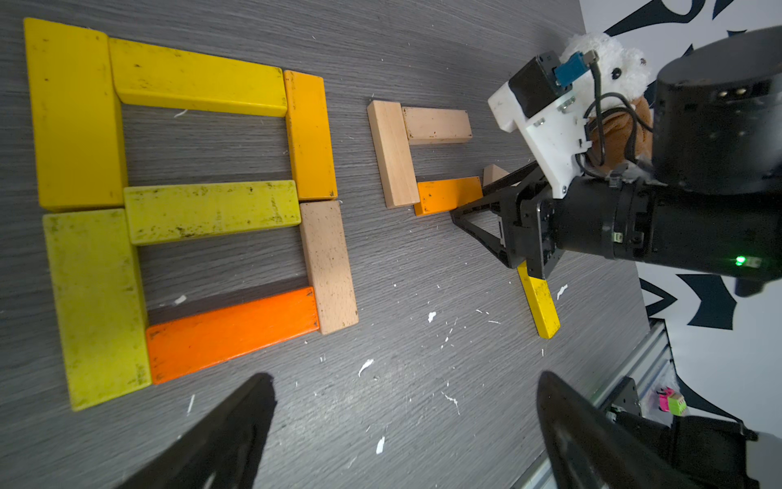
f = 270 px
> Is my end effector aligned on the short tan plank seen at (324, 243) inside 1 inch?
no
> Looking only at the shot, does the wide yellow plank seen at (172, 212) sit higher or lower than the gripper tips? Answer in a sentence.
In the shot, the wide yellow plank seen at (172, 212) appears higher than the gripper tips.
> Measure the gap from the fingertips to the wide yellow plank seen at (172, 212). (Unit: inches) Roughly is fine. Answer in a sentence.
The straight-line distance between the gripper tips and the wide yellow plank seen at (172, 212) is 6 inches.
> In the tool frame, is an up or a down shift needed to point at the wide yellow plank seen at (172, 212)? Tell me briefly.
The gripper should go up.
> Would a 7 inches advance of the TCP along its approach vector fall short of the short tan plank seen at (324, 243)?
no
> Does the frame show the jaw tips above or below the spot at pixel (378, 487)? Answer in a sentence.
In the frame, the jaw tips are above the spot at pixel (378, 487).
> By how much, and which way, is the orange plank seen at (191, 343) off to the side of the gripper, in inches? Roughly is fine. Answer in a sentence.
The lateral move that lines the hand up with the orange plank seen at (191, 343) is 5 inches left.
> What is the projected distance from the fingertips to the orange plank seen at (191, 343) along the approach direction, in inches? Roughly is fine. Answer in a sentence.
The approach-axis offset between the TCP and the orange plank seen at (191, 343) is 2 inches.
